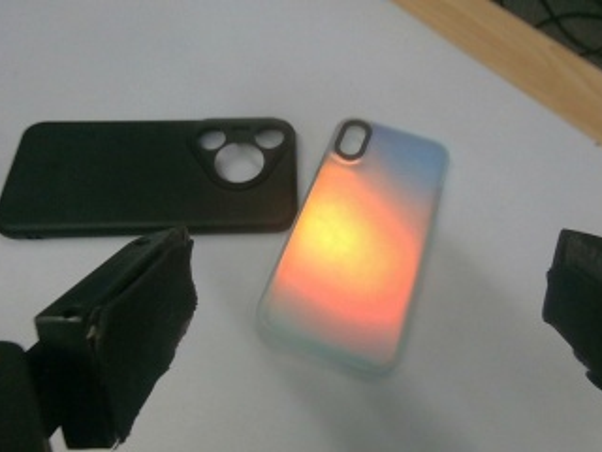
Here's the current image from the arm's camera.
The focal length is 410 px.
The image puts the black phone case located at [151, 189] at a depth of 23.6 cm.
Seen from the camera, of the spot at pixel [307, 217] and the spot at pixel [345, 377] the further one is the spot at pixel [307, 217].
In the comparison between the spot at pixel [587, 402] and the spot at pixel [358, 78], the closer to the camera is the spot at pixel [587, 402].
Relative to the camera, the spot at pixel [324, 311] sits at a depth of 21.3 cm.
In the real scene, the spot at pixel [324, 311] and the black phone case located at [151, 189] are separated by 11.9 cm, point to point.
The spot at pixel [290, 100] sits 27.9 cm from the camera.
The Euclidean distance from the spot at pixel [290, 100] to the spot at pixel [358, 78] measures 5.3 cm.
